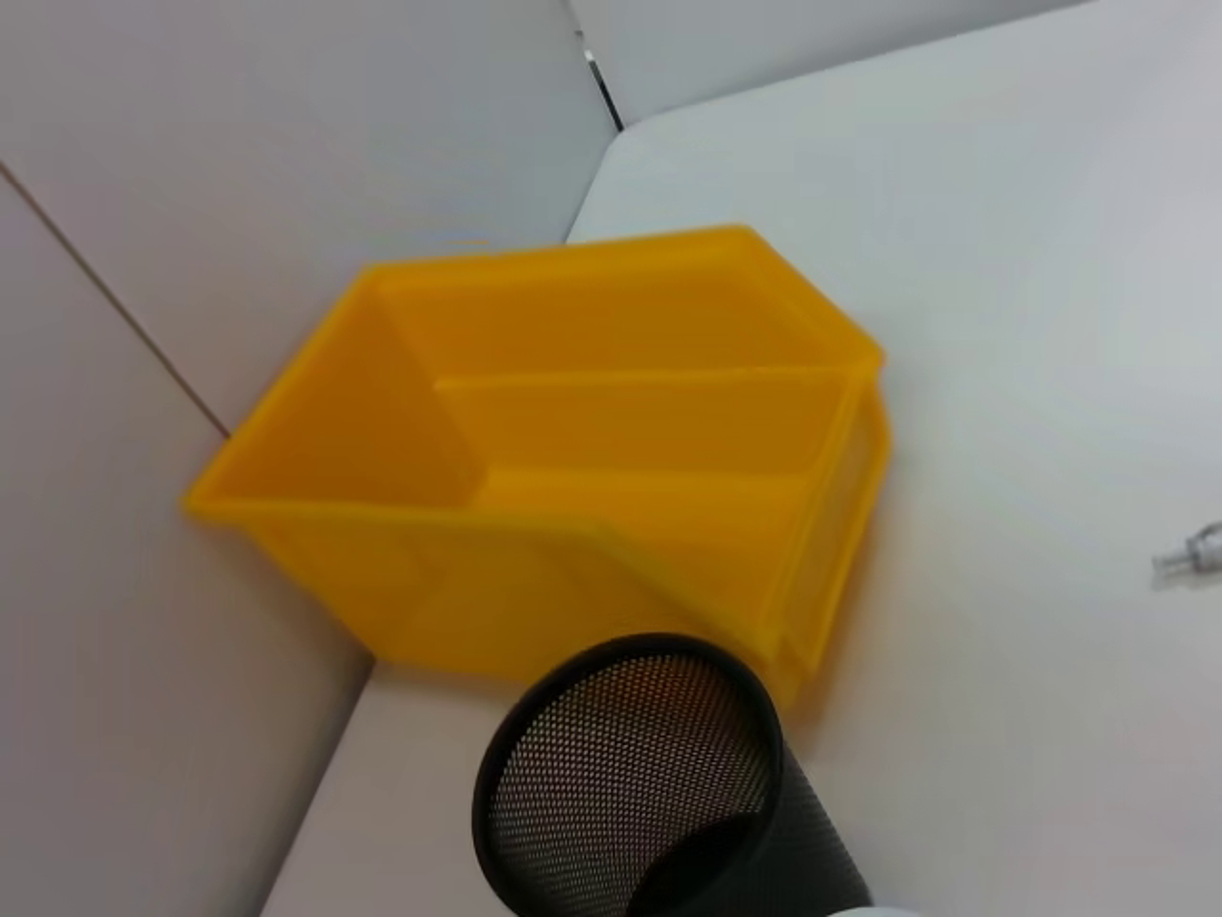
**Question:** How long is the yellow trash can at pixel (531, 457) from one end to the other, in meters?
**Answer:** 0.243m

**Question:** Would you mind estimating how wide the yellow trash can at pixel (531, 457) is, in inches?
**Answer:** 6.6in

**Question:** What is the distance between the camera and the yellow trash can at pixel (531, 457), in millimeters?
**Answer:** 544mm

